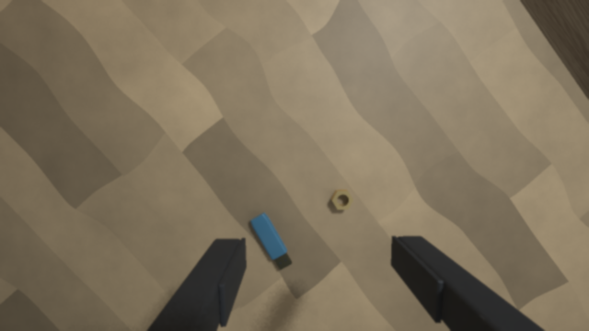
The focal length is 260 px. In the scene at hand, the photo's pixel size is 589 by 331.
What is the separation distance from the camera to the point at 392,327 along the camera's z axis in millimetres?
247

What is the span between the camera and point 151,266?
0.239m

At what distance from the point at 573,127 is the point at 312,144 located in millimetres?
230

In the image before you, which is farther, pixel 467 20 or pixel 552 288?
pixel 552 288

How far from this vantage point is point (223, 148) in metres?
0.231

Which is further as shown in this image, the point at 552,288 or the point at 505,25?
the point at 552,288

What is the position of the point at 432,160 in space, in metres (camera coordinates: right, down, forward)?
(0.121, -0.004, 0.234)

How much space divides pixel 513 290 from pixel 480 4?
10.09 inches

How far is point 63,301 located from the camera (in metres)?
0.241

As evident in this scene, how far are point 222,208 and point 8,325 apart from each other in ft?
0.740

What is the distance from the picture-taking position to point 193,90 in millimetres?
226

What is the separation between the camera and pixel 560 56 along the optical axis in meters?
1.034

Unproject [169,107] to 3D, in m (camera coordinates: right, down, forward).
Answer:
(-0.107, -0.050, 0.227)

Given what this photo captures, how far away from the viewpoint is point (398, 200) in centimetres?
23.7

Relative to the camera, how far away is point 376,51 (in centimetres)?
22.5

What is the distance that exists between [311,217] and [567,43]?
1412mm
